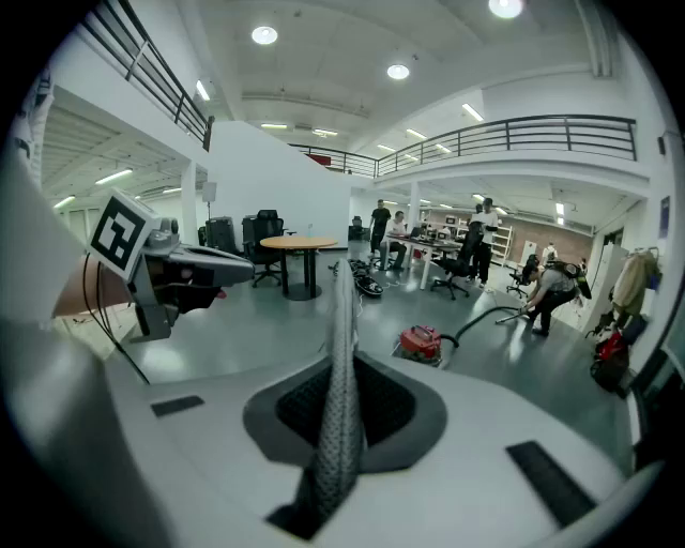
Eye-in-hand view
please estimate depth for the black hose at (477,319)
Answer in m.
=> Depth: 1.750 m.
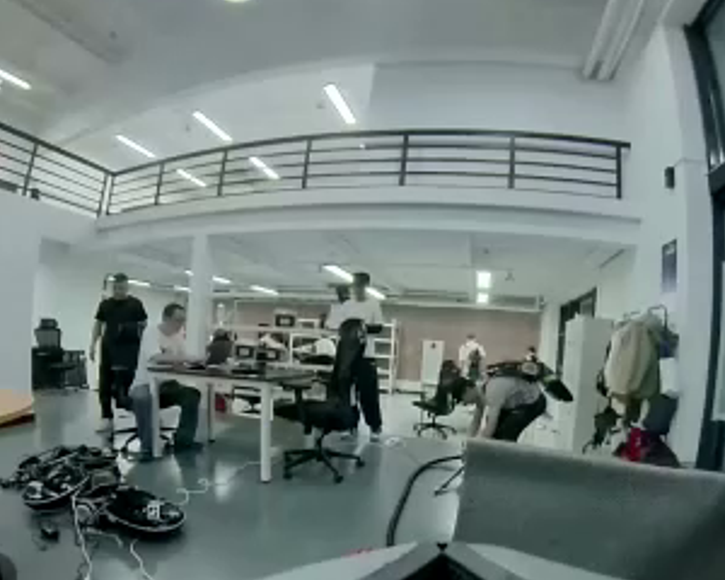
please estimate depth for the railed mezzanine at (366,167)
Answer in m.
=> Depth: 4.735 m.
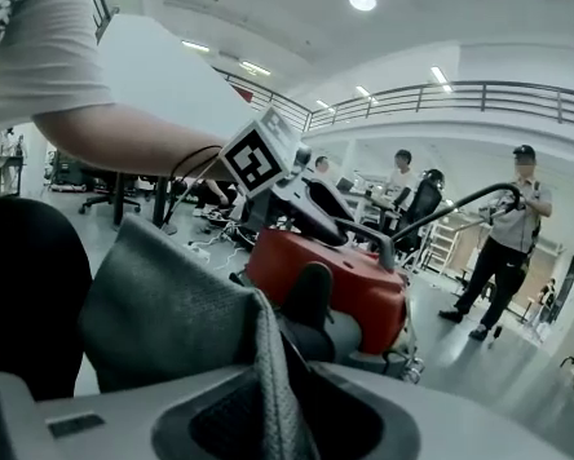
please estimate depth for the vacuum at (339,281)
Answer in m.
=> Depth: 0.161 m.
